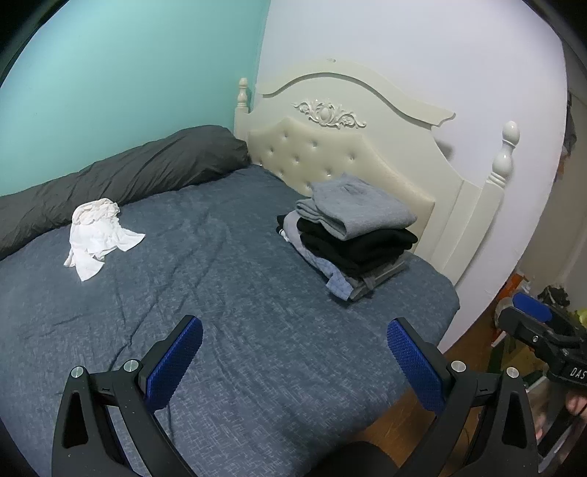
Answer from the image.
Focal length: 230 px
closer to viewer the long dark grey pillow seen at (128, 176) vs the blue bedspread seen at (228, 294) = the blue bedspread
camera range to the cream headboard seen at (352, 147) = 76.9 centimeters
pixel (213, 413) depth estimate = 31.0 centimeters
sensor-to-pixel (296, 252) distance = 71.0 centimeters
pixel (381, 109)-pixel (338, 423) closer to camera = pixel (338, 423)
